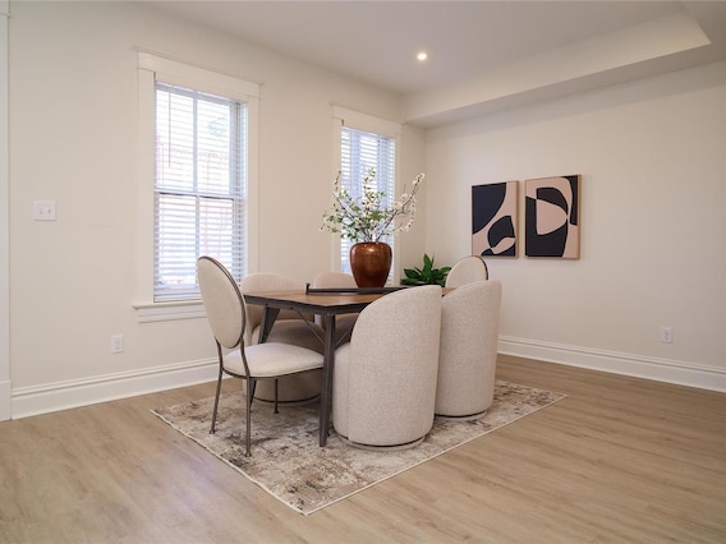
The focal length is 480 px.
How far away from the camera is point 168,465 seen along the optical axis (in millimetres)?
2185

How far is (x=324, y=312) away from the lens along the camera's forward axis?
227 cm

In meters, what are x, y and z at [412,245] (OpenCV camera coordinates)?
(0.56, -0.30, 5.49)

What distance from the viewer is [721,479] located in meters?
2.15

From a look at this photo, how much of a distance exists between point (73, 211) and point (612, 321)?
14.0 ft

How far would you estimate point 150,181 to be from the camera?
3.35 metres

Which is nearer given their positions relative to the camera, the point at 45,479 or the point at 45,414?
the point at 45,479

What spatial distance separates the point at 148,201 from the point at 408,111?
9.97ft

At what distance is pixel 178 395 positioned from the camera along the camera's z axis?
3.30 meters

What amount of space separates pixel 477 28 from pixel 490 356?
2478 mm

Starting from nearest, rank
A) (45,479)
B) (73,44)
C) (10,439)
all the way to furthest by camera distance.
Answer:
(45,479), (10,439), (73,44)

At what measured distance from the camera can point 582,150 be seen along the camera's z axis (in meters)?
4.39

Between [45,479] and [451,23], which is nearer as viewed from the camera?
[45,479]

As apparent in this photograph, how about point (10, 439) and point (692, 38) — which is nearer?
point (10, 439)

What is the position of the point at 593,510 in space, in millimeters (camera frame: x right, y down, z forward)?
(890, 921, 1881)

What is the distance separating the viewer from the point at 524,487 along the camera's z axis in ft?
6.75

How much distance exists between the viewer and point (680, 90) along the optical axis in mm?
3856

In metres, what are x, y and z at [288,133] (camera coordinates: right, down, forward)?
(-0.66, -1.22, 4.21)

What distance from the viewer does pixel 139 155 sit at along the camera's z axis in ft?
10.8

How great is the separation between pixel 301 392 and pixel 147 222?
63.2 inches

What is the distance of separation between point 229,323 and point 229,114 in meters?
2.21

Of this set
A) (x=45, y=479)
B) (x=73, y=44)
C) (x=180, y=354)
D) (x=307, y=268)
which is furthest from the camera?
(x=307, y=268)

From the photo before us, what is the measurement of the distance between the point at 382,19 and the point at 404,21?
0.53 ft
